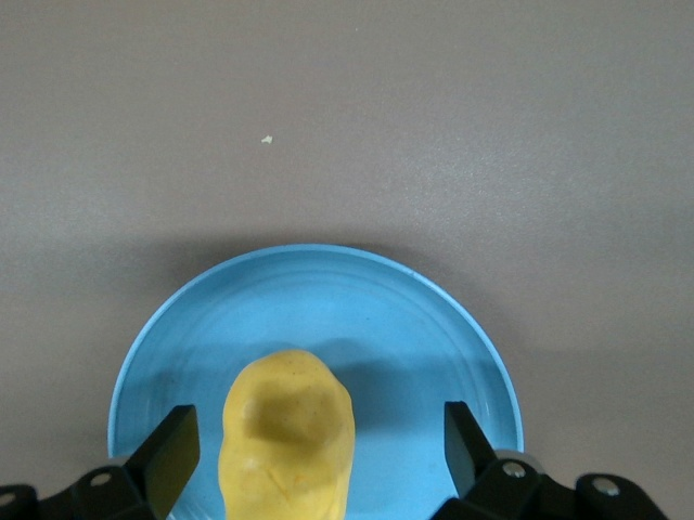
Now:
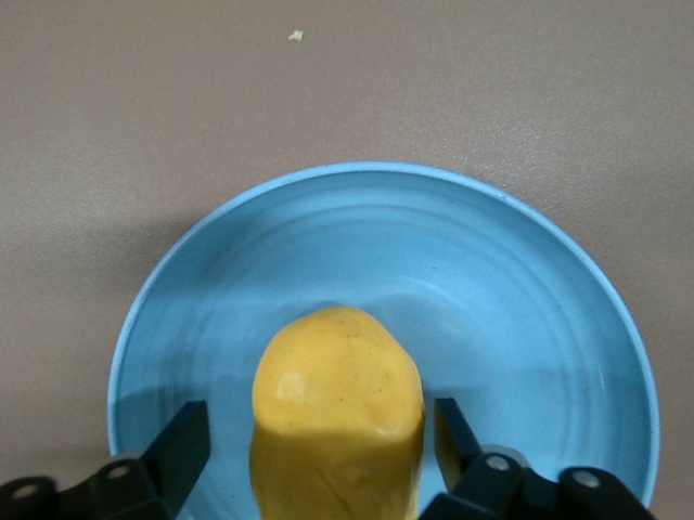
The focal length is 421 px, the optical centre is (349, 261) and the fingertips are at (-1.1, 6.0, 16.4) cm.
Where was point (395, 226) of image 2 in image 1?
[338, 287]
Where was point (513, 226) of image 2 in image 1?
[424, 292]
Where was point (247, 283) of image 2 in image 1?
[227, 321]
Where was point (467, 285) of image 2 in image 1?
[392, 332]
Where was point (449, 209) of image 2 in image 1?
[378, 277]
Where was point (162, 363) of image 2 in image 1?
[157, 376]
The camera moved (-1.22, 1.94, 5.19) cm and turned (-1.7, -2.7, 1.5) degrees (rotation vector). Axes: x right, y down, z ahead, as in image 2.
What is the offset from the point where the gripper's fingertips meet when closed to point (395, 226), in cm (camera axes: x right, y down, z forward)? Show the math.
In image 1: (338, 287)
Lens distortion: small
Without the rotation = (338, 287) rotated by (1.7, 2.7, -1.5) degrees = (358, 274)
Disparity in y = 274 − 226 = 48 px
Pixels from centre = 274 − 261 = 13 px
Depth = (focal length × move down − pixels from centre × move ahead) / disparity = (421 × 1.94 − 13 × 5.19) / 48 = (816.74 − 67.47) / 48 = 749.27 / 48 = 15.6 cm
Right of the camera = (x − centre x) × depth / focal length = (395 − 349) × 15.6 / 421 = 1.7 cm
Down from the camera = (y − centre y) × depth / focal length = (226 − 261) × 15.6 / 421 = -1.3 cm
From the fingertips = (right, down, depth) − fingertips = (1.7, -1.3, 15.6) − (-1.1, 6.0, 16.4) = (2.8, -7.3, -0.8) cm
Between the fingers? no
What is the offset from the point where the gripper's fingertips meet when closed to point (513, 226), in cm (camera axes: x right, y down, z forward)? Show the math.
In image 1: (424, 292)
Lens distortion: small
Without the rotation = (424, 292) rotated by (1.7, 2.7, -1.5) degrees = (445, 277)
Disparity in x = 445 − 513 = -68 px
Pixels from centre = 445 − 349 = 96 px
Depth = (focal length × move right − pixels from centre × move ahead) / disparity = (421 × (-1.22) − 96 × 5.19) / (-68) = (-513.62 − 498.24) / (-68) = -1011.86 / (-68) = 14.9 cm
Right of the camera = (x − centre x) × depth / focal length = (513 − 349) × 14.9 / 421 = 5.8 cm
Down from the camera = (y − centre y) × depth / focal length = (226 − 261) × 14.9 / 421 = -1.2 cm
From the fingertips = (right, down, depth) − fingertips = (5.8, -1.2, 14.9) − (-1.1, 6.0, 16.4) = (6.9, -7.2, -1.5) cm
Between the fingers? no
